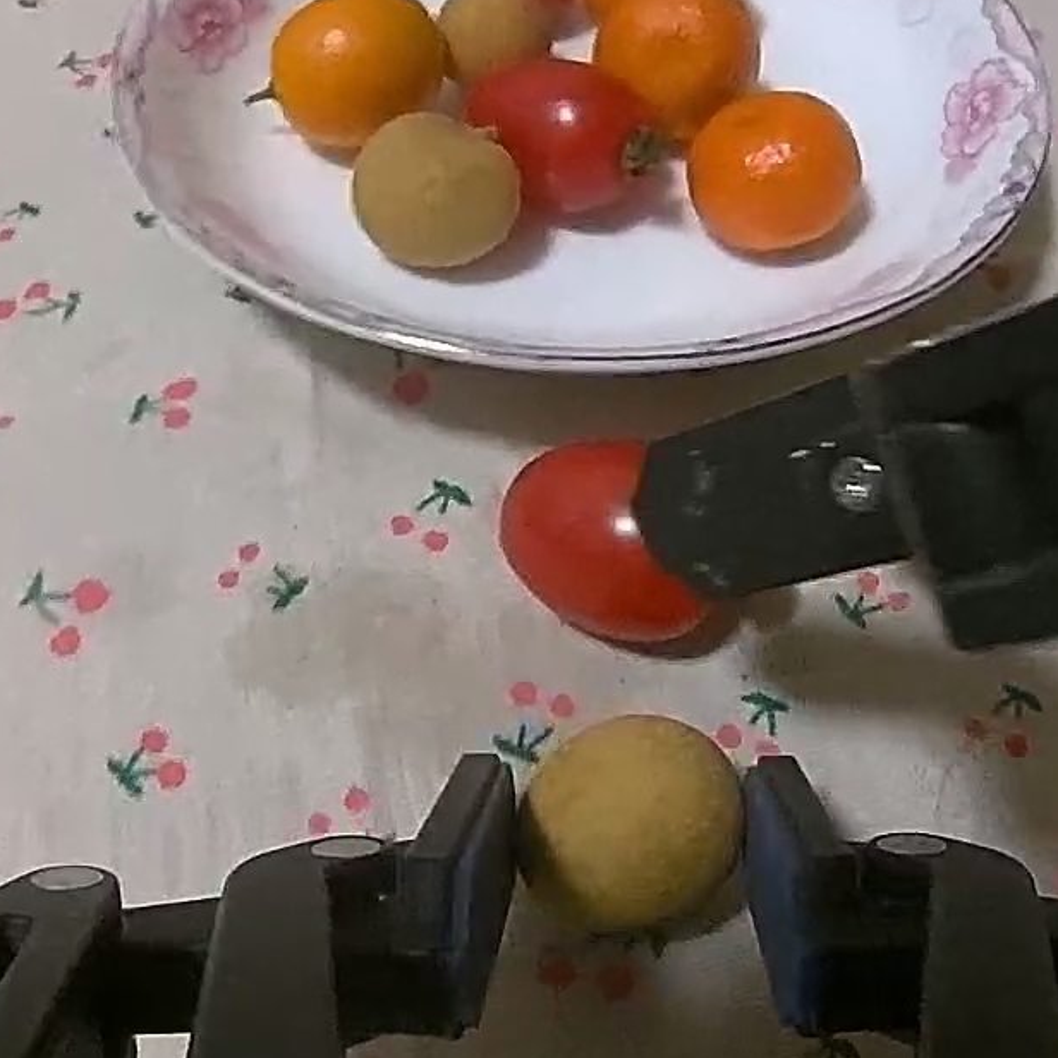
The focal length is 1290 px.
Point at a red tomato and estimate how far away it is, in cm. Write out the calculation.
Pixel: (569, 533)
Edges: (552, 448), (630, 643)
Apparent size = √((630 − 552)² + (643 − 448)²) = 210 px
Physical size ≈ 3.2 cm
Depth = focal length × physical size ÷ apparent size = 1290 × 3.2 ÷ 210 = 19.7 cm
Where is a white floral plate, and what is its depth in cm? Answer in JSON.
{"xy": [875, 12], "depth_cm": 28.3}
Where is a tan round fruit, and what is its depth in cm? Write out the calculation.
Pixel: (636, 811)
Edges: (631, 717), (631, 931)
Apparent size = 931 − 717 = 214 px
Physical size ≈ 2.6 cm
Depth = focal length × physical size ÷ apparent size = 1290 × 2.6 ÷ 214 = 15.7 cm
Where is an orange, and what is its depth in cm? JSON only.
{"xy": [359, 60], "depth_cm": 23.8}
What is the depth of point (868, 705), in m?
0.203
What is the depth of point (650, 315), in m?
0.237
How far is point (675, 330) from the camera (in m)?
0.235
